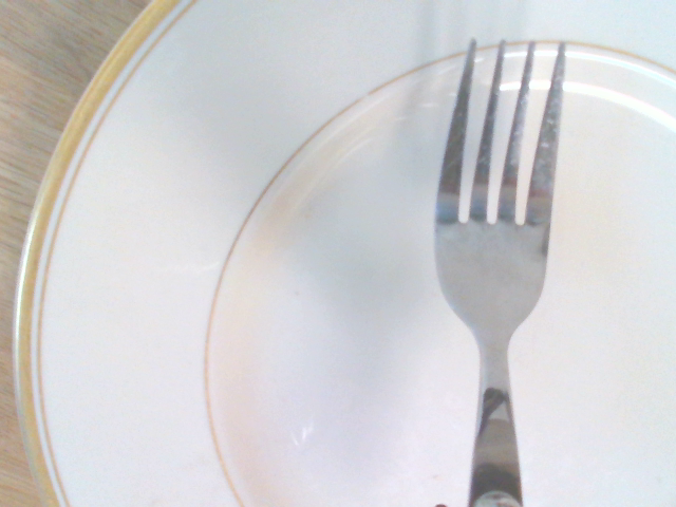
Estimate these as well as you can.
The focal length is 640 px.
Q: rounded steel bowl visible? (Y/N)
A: N
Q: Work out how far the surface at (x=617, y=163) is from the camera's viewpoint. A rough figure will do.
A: 0.17 meters
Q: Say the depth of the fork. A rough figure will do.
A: 0.14 meters
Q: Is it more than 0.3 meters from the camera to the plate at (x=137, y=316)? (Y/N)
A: N
